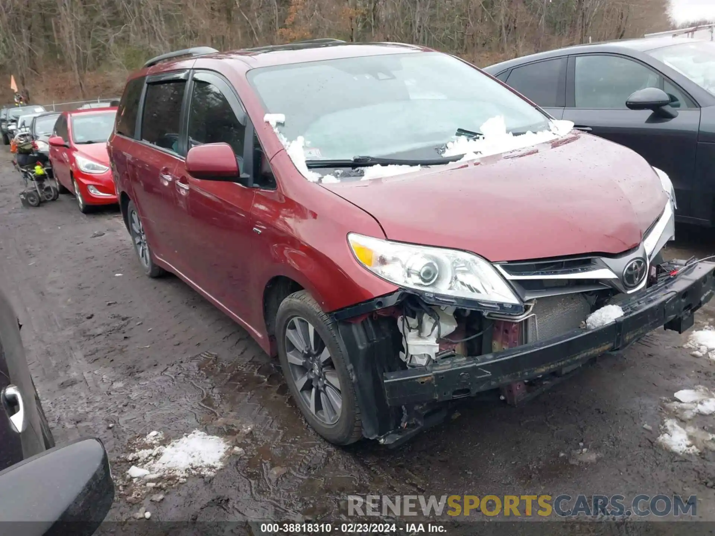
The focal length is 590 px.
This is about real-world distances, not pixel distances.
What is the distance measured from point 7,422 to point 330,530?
4.65 ft

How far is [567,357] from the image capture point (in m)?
2.43

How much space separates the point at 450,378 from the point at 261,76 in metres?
2.10

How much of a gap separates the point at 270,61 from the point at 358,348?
1.95 meters

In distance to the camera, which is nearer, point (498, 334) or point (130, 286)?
point (498, 334)

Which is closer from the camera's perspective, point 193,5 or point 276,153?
point 276,153

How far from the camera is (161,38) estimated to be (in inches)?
1615

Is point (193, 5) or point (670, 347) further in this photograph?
point (193, 5)

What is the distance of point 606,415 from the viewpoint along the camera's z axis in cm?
311

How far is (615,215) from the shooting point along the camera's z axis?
2627mm

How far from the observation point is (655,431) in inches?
116

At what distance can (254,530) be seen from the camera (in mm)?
2631

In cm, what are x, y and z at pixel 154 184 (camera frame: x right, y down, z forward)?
(-158, -66, 464)

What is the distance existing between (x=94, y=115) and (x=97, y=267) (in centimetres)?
489

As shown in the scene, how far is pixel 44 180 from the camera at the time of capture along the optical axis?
34.5 feet

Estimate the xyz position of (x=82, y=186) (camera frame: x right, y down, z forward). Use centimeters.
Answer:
(-420, -124, 908)

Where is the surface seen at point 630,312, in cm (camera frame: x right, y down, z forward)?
(117, 19, 253)

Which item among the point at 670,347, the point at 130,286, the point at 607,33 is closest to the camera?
the point at 670,347

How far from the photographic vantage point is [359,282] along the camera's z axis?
246 centimetres

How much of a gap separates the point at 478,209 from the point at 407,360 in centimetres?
71

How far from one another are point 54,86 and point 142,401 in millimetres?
47251

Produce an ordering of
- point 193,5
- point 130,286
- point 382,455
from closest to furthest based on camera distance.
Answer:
point 382,455 → point 130,286 → point 193,5

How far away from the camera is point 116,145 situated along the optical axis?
565 centimetres
